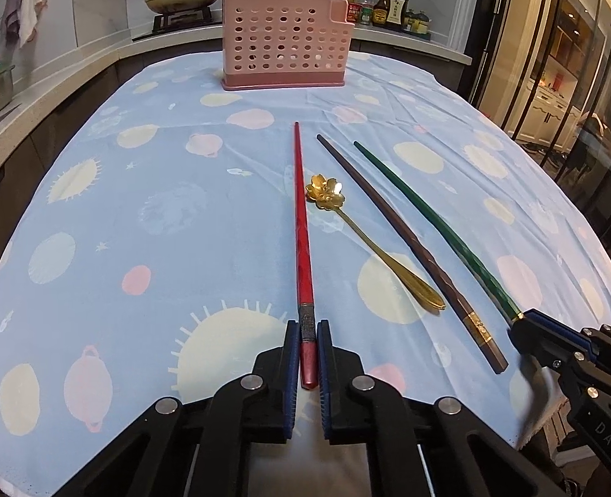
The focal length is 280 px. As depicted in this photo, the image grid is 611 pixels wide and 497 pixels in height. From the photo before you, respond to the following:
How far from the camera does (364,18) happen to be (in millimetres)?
971

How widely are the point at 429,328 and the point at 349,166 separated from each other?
140 millimetres

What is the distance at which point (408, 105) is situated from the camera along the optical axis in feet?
1.142

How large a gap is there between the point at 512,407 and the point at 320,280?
0.134m

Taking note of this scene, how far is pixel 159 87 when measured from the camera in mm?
345

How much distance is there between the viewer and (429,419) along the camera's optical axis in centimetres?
6.5

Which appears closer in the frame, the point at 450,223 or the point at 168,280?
the point at 168,280

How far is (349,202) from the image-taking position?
19.1 cm

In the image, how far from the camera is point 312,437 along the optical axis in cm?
9.6

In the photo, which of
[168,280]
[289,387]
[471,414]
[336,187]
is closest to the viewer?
[471,414]

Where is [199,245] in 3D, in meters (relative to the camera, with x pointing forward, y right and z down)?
(0.156, -0.062, -0.002)

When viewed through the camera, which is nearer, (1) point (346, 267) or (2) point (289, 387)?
(2) point (289, 387)

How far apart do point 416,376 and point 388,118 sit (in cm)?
28.9

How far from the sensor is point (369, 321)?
0.134 metres

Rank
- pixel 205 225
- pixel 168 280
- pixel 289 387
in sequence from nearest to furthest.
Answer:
pixel 289 387, pixel 168 280, pixel 205 225

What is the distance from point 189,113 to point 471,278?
315mm

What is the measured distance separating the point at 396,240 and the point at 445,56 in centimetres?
111.3

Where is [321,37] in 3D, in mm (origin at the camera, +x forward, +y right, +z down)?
(306, 22, -293)

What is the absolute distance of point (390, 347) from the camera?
12.5 cm

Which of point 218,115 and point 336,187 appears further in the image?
point 218,115

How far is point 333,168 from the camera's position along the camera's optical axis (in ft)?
0.711

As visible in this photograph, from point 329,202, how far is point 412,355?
11.0 centimetres

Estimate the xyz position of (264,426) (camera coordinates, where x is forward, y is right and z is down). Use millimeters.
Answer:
(64, -11, 48)
